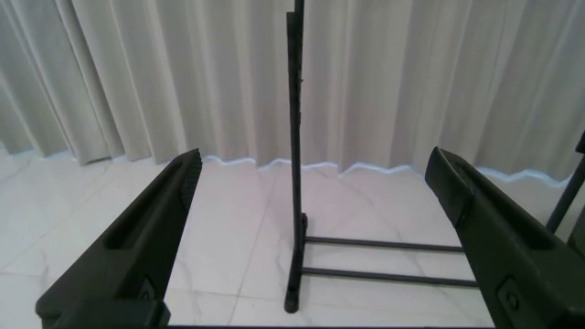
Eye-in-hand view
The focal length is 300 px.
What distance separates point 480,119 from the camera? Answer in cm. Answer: ~126.8 centimetres.
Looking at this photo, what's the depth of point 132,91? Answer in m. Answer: ~1.395 metres.
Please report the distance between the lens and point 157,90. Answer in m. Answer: ~1.385 metres.
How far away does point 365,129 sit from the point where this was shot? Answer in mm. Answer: ~1415 millimetres.
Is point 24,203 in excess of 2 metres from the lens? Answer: No.
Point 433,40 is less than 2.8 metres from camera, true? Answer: Yes.
